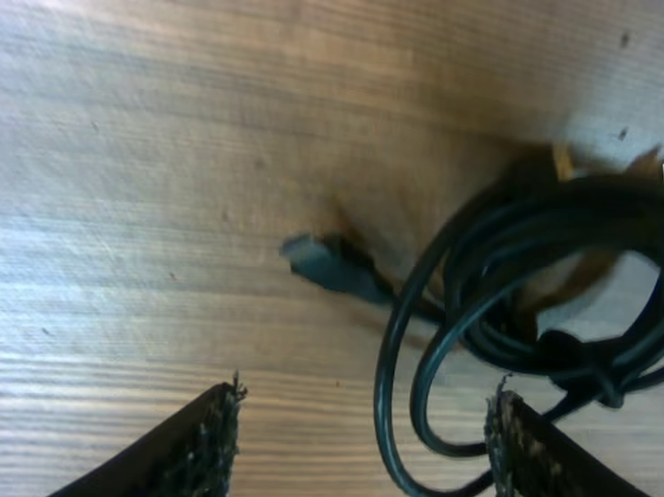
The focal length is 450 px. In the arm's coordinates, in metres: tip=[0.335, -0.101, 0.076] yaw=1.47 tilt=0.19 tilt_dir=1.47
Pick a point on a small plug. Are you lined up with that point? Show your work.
Small plug: pixel (329, 261)
Where the gripper would land: (327, 254)
Error right in the picture ≈ 0.000 m
Error up in the picture ≈ -0.003 m
Picture right, in the arm's axes = (cos(yaw), sin(yaw)) = (cos(1.47), sin(1.47)) = (0.101, 0.995)
Picture up, in the arm's axes = (-sin(yaw), cos(yaw)) = (-0.995, 0.101)
Move = error right · picture right + error up · picture up = 0.000 · (0.101, 0.995) + (-0.003) · (-0.995, 0.101) = (0.003, 0.000) m
New position = tip + move = (0.335, -0.101) + (0.003, 0.000) = (0.338, -0.101) m
Distance to move = √(0.003² + 0.000²) = 0.003 m
Lined up (within 0.02 m)? 0.003 < 0.02, so yes
